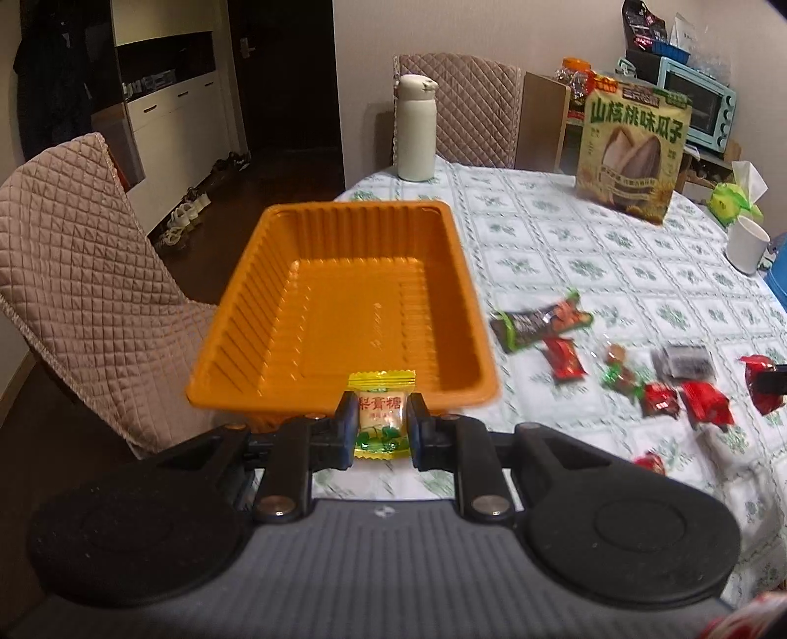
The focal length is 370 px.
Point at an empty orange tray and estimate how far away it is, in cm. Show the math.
Pixel: (256, 315)
Opposite edges: (213, 317), (478, 301)
Size in the image = √((478 - 213)² + (317 - 301)²) = 265 px
Actual size ≈ 21.5 cm
Depth = focal length · actual size / size in the image = 370 · 21.5 / 265 = 30.0 cm
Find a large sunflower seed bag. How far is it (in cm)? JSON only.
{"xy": [635, 148], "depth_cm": 46.1}
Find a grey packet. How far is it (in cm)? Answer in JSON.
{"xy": [684, 359], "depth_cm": 28.0}
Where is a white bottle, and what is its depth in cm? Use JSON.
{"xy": [416, 128], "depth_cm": 55.1}
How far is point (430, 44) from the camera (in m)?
1.102
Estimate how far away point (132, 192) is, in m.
1.617
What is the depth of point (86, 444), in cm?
96.3
